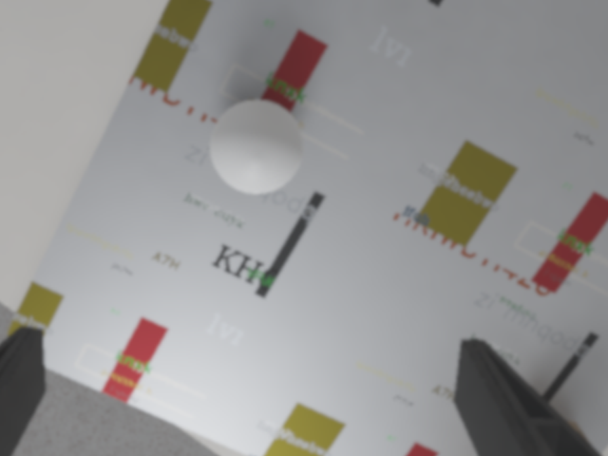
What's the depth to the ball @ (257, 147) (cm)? 26.8cm or so.
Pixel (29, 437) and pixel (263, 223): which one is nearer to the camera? Pixel (263, 223) is in front.
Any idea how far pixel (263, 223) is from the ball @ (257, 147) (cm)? Looks like 6.7cm.
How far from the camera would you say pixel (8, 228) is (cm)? Close to 32.1cm.
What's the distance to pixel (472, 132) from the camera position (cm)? Around 31.6cm.
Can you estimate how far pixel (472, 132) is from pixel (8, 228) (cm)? Around 23.9cm, point to point.
